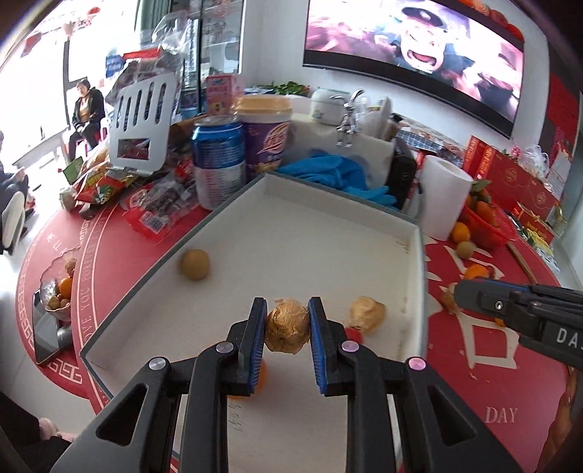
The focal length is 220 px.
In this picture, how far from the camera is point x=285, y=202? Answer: Approx. 0.286 m.
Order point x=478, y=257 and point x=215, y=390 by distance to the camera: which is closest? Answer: Point x=215, y=390.
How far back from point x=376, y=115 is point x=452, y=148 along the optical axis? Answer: Approx. 0.905 m.
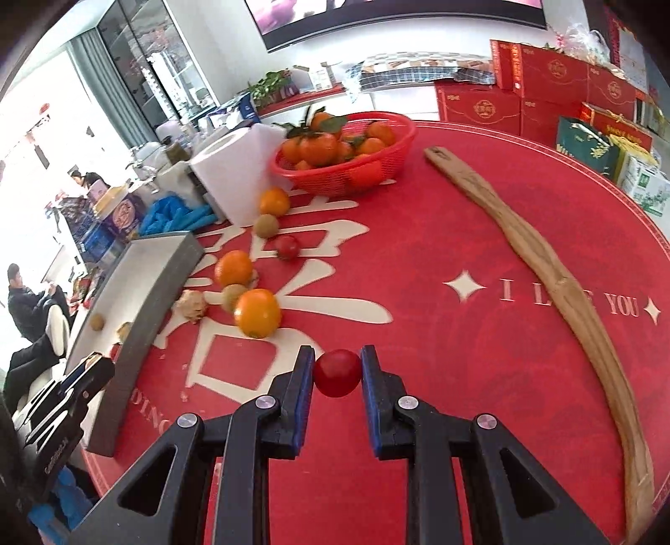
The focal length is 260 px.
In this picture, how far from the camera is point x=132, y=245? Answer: Approx. 0.343 m.
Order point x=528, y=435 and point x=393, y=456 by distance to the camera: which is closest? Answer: Point x=393, y=456.
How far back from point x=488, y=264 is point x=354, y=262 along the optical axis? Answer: Approx. 0.039 m.
